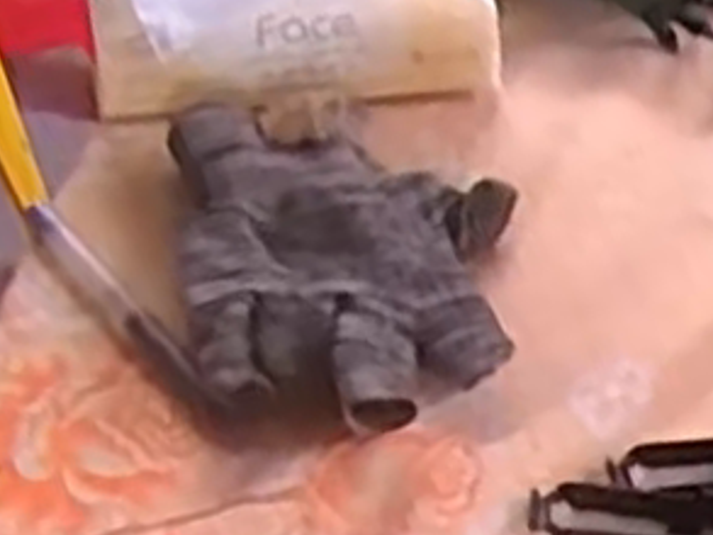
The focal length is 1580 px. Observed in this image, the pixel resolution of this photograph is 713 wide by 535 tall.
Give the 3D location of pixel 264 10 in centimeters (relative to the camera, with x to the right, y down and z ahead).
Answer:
(-3.0, -8.4, 52.7)

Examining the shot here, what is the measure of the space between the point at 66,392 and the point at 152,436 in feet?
0.100

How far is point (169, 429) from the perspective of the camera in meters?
0.455

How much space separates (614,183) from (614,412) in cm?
10.8

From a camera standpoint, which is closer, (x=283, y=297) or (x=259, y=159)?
(x=283, y=297)

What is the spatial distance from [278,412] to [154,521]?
0.046 metres

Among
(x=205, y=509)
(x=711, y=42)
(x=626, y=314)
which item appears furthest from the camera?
(x=711, y=42)

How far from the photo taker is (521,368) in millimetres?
473

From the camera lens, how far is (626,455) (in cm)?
44.6

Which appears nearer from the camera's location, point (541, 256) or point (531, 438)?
point (531, 438)

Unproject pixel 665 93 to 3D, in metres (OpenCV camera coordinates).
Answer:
(0.113, -0.064, 0.573)

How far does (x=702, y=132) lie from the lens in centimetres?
56.2

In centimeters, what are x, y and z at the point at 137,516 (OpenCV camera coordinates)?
(-5.8, 6.7, 43.4)

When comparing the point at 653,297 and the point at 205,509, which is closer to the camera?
the point at 205,509

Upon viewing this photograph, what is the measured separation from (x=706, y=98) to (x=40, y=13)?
1.136 m

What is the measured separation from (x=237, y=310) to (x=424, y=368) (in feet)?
0.187

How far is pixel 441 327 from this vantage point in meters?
0.464

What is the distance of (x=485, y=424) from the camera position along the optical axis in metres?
0.459

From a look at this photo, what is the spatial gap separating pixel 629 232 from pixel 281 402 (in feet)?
0.462

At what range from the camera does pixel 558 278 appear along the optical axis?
504mm

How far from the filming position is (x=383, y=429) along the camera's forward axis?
44.6 cm

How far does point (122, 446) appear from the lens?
17.80 inches

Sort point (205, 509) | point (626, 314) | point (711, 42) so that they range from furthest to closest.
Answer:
point (711, 42) > point (626, 314) > point (205, 509)
